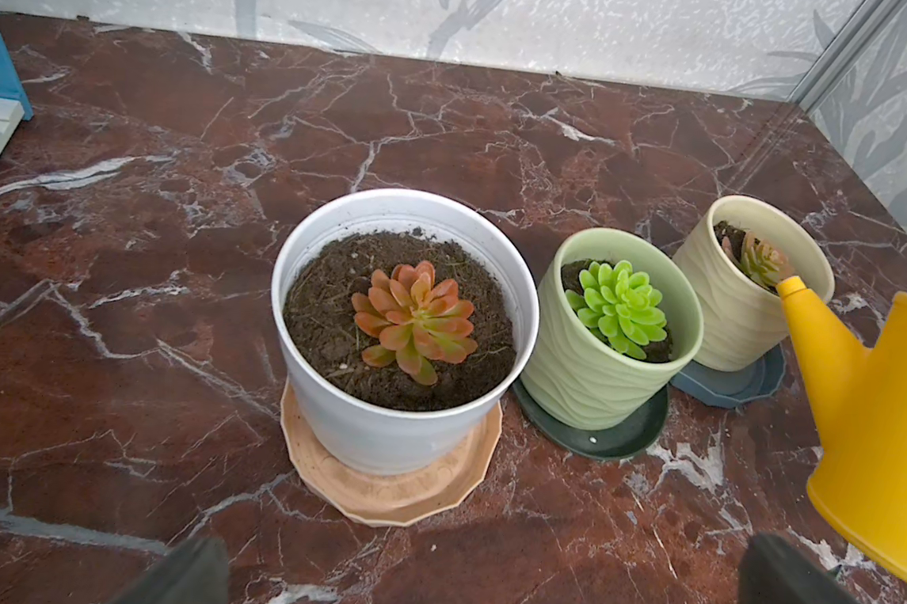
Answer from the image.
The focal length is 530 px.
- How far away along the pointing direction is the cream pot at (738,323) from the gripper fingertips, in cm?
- About 26.5 cm.
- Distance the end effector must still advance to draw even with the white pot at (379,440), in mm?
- 117 mm along the approach axis.
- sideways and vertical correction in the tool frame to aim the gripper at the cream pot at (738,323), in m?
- In the gripper's own frame, pointing the fingers straight at the cream pot at (738,323) calls for a shift of 0.190 m right and 0.125 m down.
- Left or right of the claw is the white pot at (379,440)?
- The answer is left.
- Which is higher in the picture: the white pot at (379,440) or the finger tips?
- The white pot at (379,440) is higher in the picture.
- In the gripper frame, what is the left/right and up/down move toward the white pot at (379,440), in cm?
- The gripper should go 4.4 cm left and 8.6 cm down.
